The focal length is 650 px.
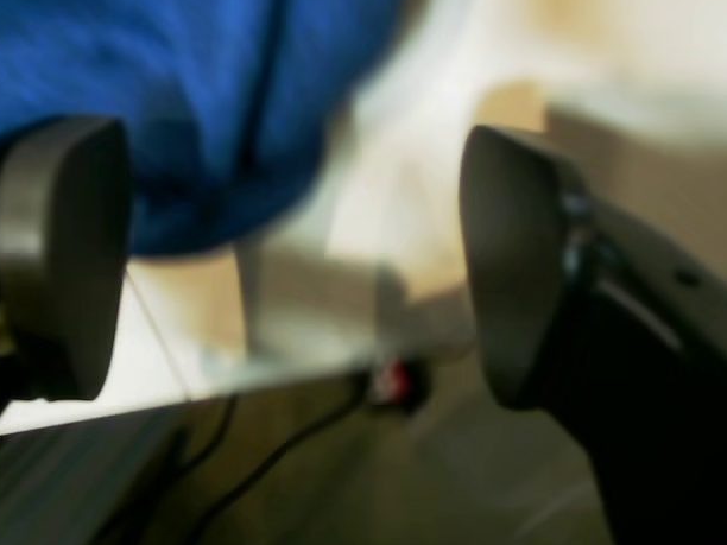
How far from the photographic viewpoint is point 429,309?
0.155 metres

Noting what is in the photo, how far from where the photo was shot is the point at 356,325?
0.160m

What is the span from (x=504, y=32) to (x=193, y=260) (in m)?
0.087

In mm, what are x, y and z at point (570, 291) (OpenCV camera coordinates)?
(24, 2, 81)

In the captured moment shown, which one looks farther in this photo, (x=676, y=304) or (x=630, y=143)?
(x=630, y=143)

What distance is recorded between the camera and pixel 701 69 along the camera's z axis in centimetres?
12.3

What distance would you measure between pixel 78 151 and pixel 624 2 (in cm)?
9.8

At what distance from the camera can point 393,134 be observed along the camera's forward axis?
0.450ft

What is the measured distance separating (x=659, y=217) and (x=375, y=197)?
57 millimetres

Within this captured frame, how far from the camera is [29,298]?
0.246 feet

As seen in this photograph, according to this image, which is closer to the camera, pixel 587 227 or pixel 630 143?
pixel 587 227

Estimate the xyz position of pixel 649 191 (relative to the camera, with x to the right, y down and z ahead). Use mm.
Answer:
(55, -16, 134)

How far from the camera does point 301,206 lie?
14.7cm

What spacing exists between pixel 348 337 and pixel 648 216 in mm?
71

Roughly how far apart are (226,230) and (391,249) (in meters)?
0.038

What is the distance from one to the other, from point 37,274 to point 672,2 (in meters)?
0.114

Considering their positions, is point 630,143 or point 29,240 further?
point 630,143

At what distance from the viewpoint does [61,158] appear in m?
0.076

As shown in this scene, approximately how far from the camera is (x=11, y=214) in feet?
0.234

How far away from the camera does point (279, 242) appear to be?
0.504ft

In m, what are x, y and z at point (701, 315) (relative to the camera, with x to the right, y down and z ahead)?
(0.034, 0.004, 0.072)
